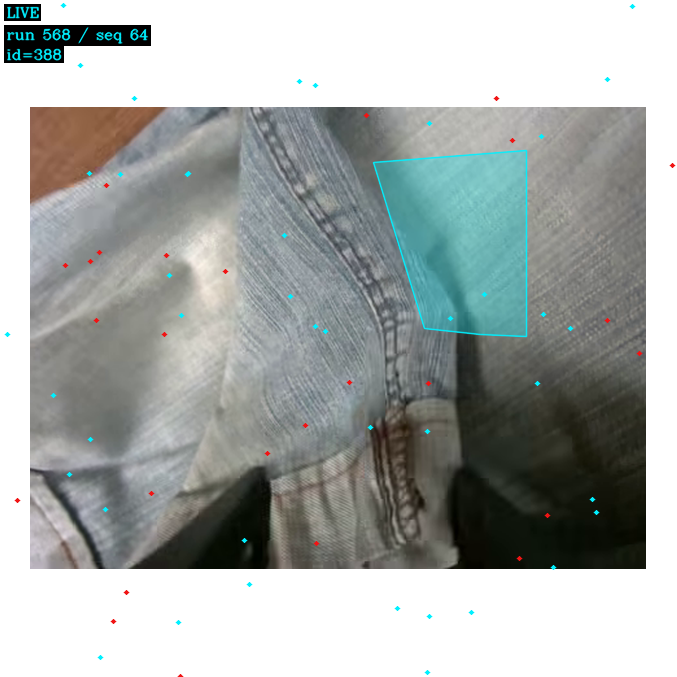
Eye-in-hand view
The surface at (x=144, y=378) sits 15.7 cm from the camera.
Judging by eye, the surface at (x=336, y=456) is 11.5 cm from the camera.
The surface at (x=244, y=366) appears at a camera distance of 13.2 cm.
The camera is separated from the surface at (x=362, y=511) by 10.6 cm.
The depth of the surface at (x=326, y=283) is 11.3 cm.
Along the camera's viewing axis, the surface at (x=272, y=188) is 11.0 cm out.
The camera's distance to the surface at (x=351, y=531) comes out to 10.7 cm.
